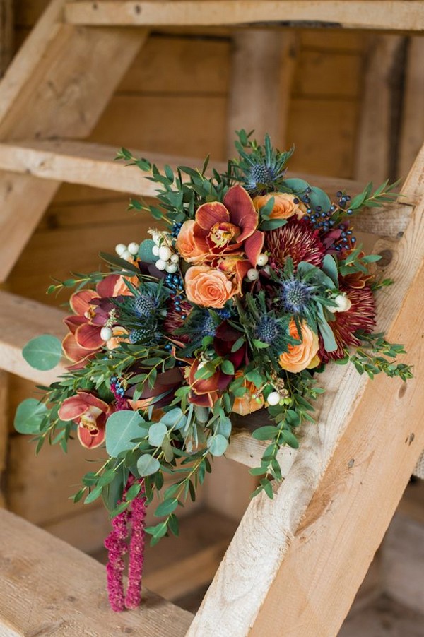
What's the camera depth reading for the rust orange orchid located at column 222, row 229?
About 4.4 ft.
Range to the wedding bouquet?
Maybe 4.4 ft.
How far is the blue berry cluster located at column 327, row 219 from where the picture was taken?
4.5 ft from the camera.
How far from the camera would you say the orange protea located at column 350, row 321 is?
4.4 ft.
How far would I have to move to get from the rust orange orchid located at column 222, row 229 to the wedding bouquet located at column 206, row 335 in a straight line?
Estimated: 0.4 ft.
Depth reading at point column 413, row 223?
The depth is 4.6 ft.
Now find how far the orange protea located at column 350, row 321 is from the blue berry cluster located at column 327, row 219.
Close to 0.4 ft.
